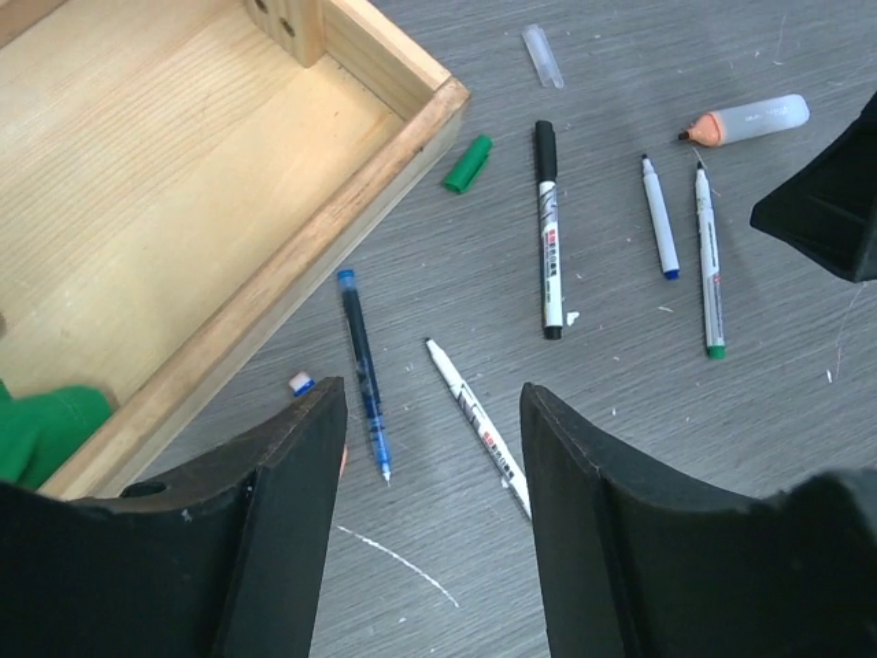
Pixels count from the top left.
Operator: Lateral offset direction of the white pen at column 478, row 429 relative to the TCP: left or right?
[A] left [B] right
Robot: [B]
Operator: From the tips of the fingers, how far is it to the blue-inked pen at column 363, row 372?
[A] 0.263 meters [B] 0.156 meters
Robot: [B]
